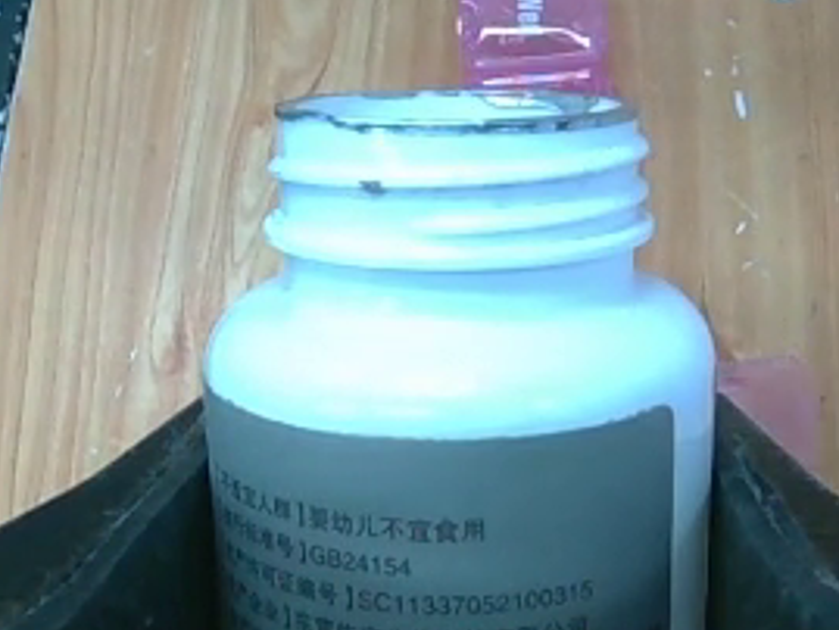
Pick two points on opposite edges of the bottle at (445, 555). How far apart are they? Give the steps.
True size: about 4.4 cm
Edge pixels: (219, 555), (703, 555)
Size in pixels = 703 - 219 = 484 px
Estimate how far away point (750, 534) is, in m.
0.102
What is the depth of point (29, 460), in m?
0.316
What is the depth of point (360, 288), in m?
0.103
